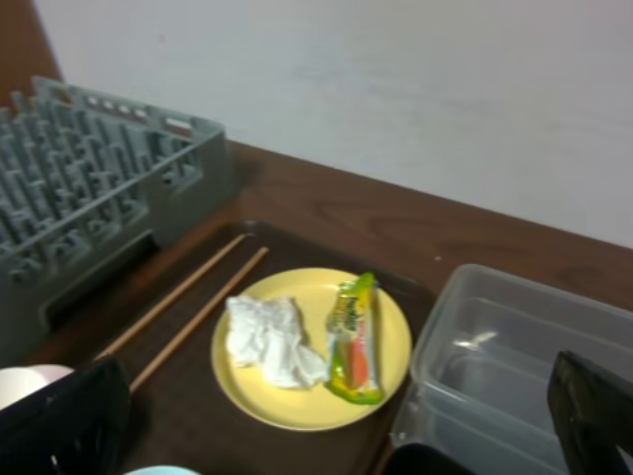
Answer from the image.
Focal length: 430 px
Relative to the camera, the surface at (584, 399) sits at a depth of 7.8 centimeters.
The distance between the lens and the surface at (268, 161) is 71.9 centimeters.
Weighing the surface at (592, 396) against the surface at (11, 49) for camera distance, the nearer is the surface at (592, 396).
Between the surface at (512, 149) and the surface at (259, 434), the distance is 43.5 centimeters.
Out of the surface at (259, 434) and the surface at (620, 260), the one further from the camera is the surface at (620, 260).
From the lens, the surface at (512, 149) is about 52.6 centimeters away.
